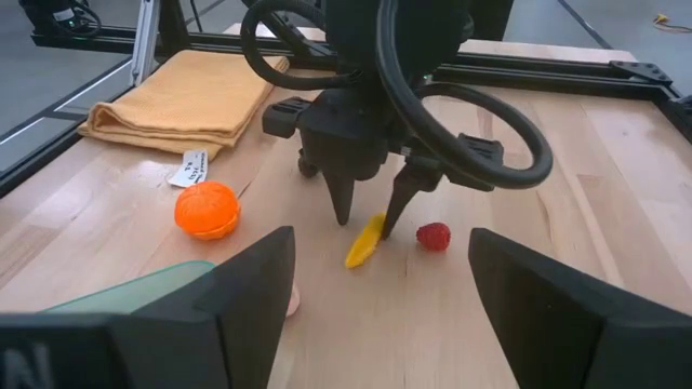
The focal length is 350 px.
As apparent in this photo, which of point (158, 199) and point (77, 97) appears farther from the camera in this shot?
point (77, 97)

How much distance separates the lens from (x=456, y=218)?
1.043 ft

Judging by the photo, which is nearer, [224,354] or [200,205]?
[224,354]

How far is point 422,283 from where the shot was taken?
0.268 m

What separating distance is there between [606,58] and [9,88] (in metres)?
3.142

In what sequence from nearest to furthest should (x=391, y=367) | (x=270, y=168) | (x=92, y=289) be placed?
(x=391, y=367) → (x=92, y=289) → (x=270, y=168)

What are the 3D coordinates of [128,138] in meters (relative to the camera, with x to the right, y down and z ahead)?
(-0.241, -0.058, 0.385)

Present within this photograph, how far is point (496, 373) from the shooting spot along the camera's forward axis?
8.60 inches

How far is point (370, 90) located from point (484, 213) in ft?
0.560

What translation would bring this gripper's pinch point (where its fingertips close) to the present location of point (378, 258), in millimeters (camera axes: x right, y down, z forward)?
(17, 37, 177)

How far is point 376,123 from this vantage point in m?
0.208

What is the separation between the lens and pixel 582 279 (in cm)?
7.2

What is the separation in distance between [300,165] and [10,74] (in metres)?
3.157

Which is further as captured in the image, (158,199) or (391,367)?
(158,199)

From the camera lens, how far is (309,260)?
284 millimetres

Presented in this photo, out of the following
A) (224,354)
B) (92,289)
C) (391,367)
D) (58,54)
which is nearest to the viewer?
(224,354)

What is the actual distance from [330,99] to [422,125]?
111mm

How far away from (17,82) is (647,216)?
3.246 meters

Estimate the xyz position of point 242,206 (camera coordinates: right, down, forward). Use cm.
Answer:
(-9.6, 1.5, 32.9)

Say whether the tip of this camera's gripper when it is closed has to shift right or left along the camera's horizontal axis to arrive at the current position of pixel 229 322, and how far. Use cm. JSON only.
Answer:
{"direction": "left", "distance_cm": 3.2}

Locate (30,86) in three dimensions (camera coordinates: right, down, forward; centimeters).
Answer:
(-206.0, -68.4, 225.6)

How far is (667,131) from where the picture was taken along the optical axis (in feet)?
1.384

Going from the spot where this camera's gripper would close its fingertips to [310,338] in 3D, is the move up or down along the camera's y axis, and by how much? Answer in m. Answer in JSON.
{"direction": "down", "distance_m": 0.082}

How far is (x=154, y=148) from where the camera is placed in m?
0.393

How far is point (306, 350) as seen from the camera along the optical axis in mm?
229

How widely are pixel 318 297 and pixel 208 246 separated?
0.351 ft

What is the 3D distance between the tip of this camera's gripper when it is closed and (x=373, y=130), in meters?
0.109
